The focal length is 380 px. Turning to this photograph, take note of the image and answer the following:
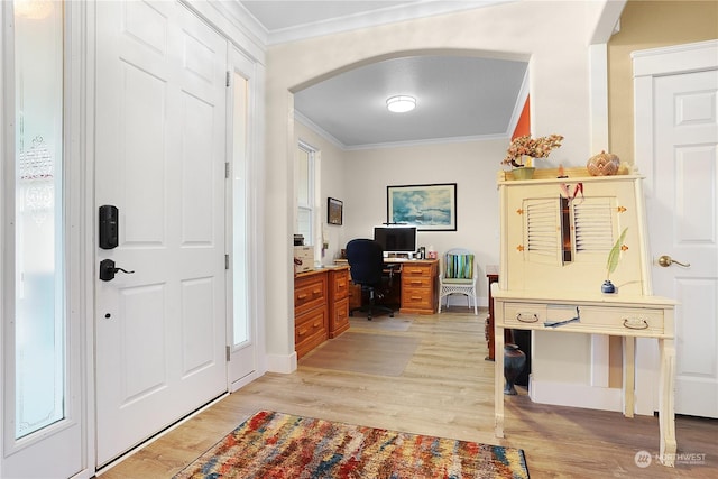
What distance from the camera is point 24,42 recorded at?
1440mm

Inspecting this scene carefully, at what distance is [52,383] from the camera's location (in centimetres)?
152

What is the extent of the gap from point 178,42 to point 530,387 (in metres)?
3.00

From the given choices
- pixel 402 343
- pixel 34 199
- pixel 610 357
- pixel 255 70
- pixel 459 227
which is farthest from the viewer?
pixel 459 227

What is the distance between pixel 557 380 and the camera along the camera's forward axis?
233 cm

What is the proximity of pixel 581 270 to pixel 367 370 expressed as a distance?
1.72 m

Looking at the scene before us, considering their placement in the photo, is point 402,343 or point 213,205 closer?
point 213,205

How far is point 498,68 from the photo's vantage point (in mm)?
3520

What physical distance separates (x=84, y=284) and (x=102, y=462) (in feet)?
2.62

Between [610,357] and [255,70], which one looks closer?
[610,357]

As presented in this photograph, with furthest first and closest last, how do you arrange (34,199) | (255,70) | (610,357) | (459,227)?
(459,227), (255,70), (610,357), (34,199)

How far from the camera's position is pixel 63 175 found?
5.10 feet

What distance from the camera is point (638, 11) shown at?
7.25 feet

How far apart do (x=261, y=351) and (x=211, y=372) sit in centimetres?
55

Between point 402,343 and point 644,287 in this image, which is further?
point 402,343

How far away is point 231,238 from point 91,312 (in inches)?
41.5

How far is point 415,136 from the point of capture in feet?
19.0

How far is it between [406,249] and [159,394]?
4.29 meters

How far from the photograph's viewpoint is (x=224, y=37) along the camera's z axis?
2508 mm

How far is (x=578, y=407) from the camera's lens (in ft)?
7.47

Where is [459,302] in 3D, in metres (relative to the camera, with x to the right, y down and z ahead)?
(1.58, 0.99, 5.92)

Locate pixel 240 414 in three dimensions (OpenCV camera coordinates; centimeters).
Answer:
(-70, 103, 221)

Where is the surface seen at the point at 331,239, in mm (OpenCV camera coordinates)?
(-437, 0, 5965)
